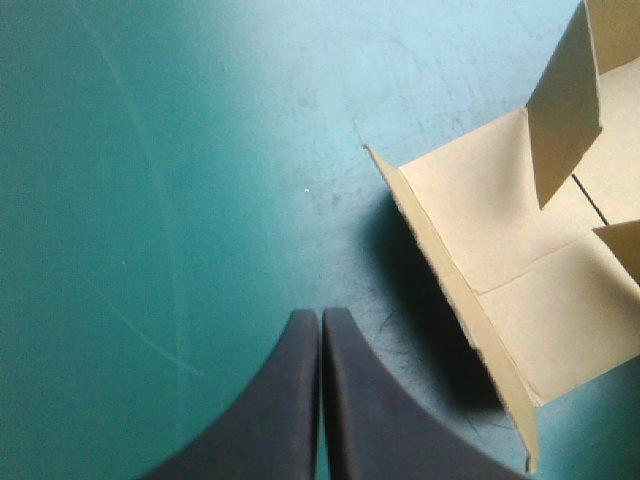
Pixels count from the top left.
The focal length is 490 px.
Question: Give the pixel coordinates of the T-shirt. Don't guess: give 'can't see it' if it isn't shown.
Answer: can't see it

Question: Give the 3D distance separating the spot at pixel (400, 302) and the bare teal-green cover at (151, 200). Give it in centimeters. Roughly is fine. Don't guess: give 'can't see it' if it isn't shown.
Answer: 19

